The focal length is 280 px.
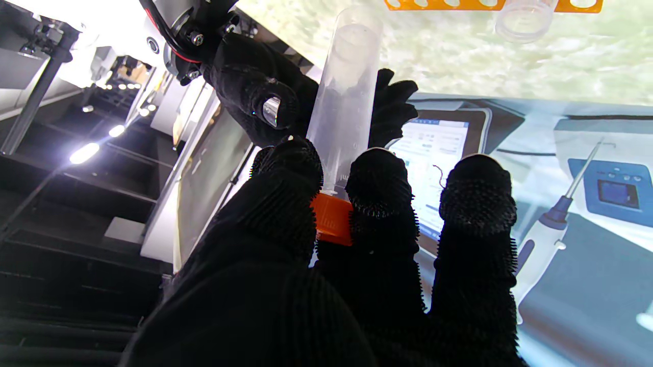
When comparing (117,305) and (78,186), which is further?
(78,186)

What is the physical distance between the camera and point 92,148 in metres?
3.919

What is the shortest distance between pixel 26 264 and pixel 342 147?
3.868 metres

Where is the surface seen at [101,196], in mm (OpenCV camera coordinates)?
(-2928, 184, 3641)

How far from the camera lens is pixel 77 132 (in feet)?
13.226

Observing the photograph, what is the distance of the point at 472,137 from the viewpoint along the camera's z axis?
69.3 cm

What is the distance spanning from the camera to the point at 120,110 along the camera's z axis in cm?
450.4

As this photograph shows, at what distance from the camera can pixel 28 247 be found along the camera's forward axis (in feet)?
8.455

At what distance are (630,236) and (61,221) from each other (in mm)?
4449

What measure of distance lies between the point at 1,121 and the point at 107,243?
2.007 metres

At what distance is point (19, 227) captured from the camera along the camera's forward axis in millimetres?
2766

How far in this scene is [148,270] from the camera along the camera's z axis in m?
3.113

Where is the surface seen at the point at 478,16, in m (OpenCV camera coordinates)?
(0.203, -0.218, 0.362)

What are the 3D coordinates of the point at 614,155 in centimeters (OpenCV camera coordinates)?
(50.8, -4.7, 47.7)

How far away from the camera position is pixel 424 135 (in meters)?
0.805

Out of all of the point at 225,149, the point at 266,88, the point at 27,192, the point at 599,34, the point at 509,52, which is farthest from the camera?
the point at 27,192

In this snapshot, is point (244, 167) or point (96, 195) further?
point (96, 195)

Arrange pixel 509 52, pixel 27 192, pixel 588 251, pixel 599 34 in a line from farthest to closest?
1. pixel 27 192
2. pixel 588 251
3. pixel 509 52
4. pixel 599 34

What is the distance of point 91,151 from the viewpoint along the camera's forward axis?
12.807 feet

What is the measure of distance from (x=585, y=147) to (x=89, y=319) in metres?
4.110

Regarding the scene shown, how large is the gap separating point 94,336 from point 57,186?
203.8 centimetres

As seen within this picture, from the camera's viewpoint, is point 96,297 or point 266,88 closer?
point 266,88

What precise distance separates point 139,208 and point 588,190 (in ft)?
14.819
